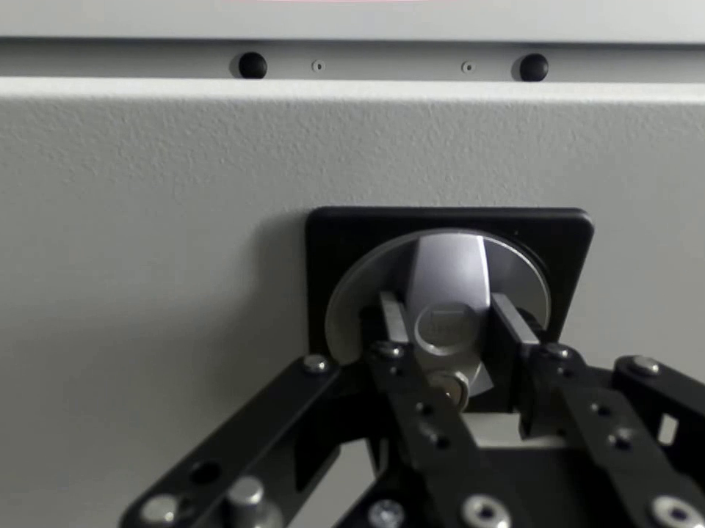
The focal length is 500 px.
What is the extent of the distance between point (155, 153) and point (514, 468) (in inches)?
5.23

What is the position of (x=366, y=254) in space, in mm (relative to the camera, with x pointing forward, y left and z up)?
(164, -5, 3)

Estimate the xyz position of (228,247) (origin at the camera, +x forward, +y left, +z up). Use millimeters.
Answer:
(172, 43, 6)

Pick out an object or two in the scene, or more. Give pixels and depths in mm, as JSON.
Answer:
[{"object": "cabinet door", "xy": [100, 183], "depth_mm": 160}]

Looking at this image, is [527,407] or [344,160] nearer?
[527,407]

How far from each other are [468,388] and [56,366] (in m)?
0.153

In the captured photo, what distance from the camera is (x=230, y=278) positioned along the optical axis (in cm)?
17.7

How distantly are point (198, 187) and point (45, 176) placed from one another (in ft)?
0.158

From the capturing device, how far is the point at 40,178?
15.8 centimetres

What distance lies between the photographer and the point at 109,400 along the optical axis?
0.199m

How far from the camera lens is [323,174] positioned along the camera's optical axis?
0.161m

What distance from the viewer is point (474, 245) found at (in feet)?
0.522

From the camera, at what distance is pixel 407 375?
112 mm

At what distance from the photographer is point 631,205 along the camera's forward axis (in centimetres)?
17.2

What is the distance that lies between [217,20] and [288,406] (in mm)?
222

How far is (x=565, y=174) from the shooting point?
0.165 meters

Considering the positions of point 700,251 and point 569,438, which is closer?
point 569,438
